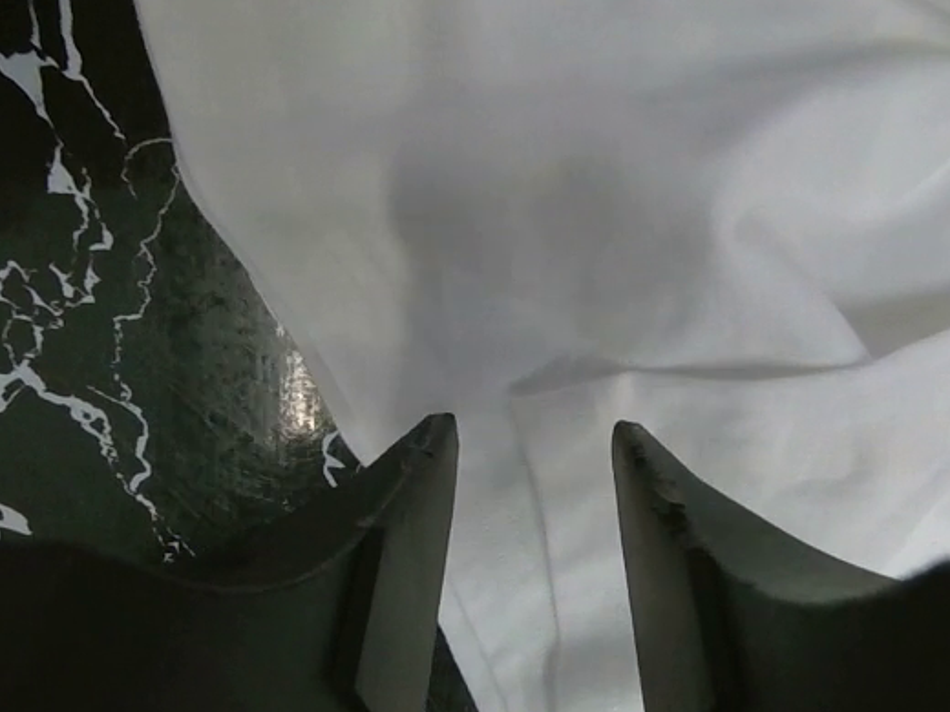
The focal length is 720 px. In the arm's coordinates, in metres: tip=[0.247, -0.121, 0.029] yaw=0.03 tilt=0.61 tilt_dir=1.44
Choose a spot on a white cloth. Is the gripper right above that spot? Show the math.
White cloth: pixel (753, 181)
Where the gripper would land: (526, 411)
Error right in the image ≈ 0.050 m
Error up in the image ≈ 0.053 m
Image right, in the arm's axes = (cos(yaw), sin(yaw)) = (cos(0.03), sin(0.03)) = (1.000, 0.030)
Image up, in the arm's axes = (-sin(yaw), cos(yaw)) = (-0.030, 1.000)
Move = error right * image right + error up * image up = 0.050 * (1.000, 0.030) + 0.053 * (-0.030, 1.000) = (0.048, 0.054) m
New position = tip + move = (0.247, -0.121) + (0.048, 0.054) = (0.295, -0.067) m
Distance to move = sqrt(0.048^2 + 0.054^2) = 0.072 m
Lined up (within 0.02 m)? 0.072 >= 0.02, so no
